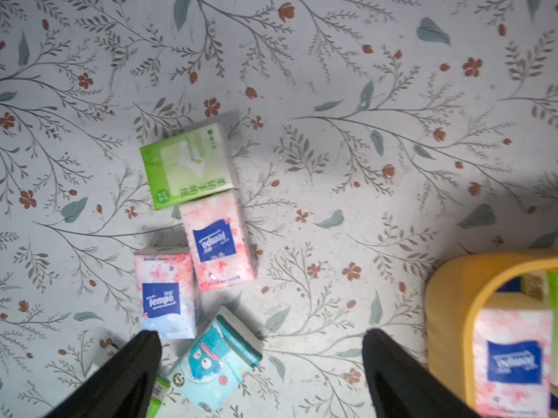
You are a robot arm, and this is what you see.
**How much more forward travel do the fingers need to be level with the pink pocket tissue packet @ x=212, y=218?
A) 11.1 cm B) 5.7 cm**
A

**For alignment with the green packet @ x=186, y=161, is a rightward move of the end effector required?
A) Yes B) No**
B

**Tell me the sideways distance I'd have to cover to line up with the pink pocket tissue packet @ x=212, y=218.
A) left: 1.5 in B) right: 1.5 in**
A

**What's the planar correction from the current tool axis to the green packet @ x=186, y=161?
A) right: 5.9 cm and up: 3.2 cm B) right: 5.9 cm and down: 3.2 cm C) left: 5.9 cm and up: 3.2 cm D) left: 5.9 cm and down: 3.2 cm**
C

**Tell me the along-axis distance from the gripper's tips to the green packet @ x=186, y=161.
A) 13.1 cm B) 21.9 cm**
A

